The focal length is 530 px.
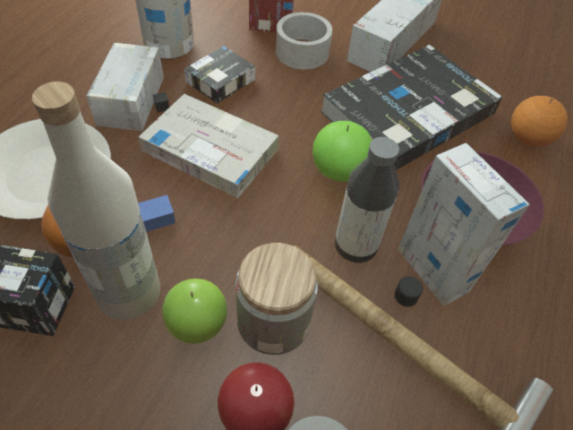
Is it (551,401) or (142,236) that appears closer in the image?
(142,236)

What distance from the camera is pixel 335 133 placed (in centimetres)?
69.9

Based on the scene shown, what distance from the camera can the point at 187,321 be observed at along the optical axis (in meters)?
0.55

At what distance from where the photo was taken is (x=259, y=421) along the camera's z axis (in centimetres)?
48.7

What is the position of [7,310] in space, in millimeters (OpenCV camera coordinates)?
(-293, 100, 547)

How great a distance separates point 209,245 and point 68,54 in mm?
465

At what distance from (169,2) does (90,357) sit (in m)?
0.54

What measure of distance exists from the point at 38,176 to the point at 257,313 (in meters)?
0.40

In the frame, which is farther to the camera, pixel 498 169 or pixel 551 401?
pixel 498 169

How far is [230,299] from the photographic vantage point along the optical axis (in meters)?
0.63

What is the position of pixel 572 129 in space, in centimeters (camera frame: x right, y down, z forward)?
(44.8, -13.4, 84.0)

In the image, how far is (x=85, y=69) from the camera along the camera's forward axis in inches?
34.10

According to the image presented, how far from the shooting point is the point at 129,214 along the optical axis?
1.584ft

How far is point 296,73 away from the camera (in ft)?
2.91

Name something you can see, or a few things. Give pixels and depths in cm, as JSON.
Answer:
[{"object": "bottle", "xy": [368, 202], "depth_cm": 57.4}, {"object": "box", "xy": [209, 144], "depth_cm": 73.7}]

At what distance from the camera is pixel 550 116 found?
29.87 inches

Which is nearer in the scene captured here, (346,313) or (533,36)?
(346,313)

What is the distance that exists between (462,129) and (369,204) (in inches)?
12.67
